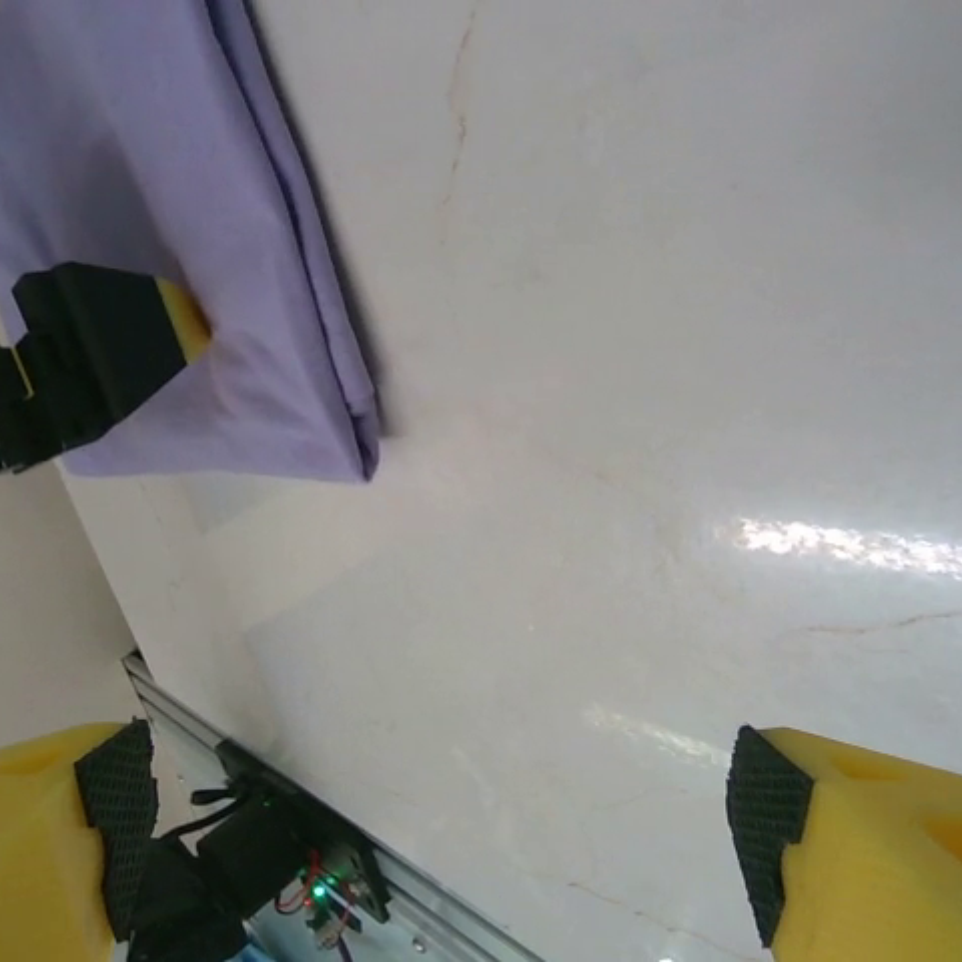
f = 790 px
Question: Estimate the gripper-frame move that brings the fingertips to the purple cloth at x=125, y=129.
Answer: Left: 4.8 in / up: 2.3 in / forward: 10.3 in

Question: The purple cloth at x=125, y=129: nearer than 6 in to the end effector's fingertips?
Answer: No

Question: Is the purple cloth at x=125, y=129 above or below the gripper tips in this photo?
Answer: Above

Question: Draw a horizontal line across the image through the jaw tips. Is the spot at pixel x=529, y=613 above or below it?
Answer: Above

